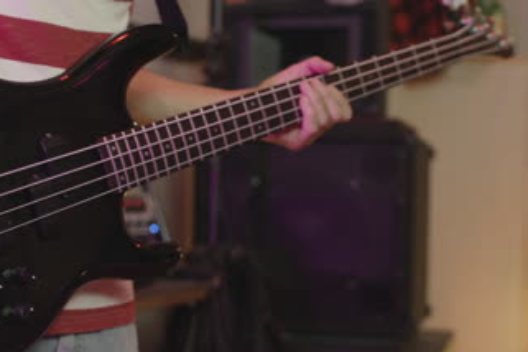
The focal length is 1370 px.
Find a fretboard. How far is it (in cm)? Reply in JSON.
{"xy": [270, 111], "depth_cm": 187.0}
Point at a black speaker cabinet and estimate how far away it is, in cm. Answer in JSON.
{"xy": [331, 226], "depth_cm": 336.6}
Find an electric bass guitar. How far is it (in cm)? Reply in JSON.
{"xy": [37, 183], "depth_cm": 164.0}
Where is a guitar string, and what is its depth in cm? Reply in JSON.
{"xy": [107, 193], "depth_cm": 171.3}
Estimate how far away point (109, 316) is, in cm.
172.6
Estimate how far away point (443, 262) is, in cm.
385.8
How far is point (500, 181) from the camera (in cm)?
380.2
